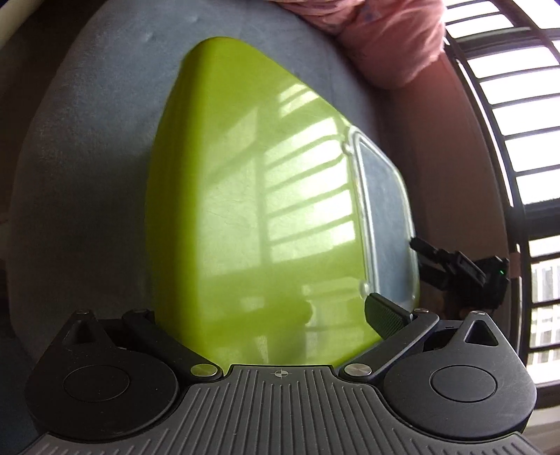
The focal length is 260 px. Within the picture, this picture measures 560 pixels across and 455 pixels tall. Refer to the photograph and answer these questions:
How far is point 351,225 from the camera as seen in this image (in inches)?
7.54

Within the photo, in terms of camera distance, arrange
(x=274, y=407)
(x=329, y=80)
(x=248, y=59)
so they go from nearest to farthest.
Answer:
(x=274, y=407)
(x=248, y=59)
(x=329, y=80)

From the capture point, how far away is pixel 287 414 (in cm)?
4.9

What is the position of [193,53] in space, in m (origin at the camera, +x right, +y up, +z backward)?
(-0.051, 0.110, -0.125)

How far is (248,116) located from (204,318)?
0.102 metres

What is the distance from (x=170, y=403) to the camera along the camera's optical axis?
0.159 feet

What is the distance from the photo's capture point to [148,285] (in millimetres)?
222

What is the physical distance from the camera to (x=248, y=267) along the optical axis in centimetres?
11.7

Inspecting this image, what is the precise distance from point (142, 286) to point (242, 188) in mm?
162

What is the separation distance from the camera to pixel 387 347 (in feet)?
0.242

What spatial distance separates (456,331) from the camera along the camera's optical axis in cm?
7.5

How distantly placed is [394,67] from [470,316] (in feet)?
2.635

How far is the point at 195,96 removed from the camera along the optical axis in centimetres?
11.3

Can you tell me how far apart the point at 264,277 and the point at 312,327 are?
0.148ft

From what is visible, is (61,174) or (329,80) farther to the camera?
(329,80)

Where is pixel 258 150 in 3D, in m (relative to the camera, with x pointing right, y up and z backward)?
(-0.011, 0.044, -0.134)

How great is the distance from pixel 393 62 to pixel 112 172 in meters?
0.780

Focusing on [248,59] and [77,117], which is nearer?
[248,59]

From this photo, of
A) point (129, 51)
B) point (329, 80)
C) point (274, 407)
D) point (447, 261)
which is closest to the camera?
point (274, 407)

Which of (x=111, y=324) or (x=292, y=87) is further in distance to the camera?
(x=292, y=87)

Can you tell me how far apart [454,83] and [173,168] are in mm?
961

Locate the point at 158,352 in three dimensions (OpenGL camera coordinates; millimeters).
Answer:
(-38, -37, -70)

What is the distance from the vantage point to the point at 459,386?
4.8 centimetres
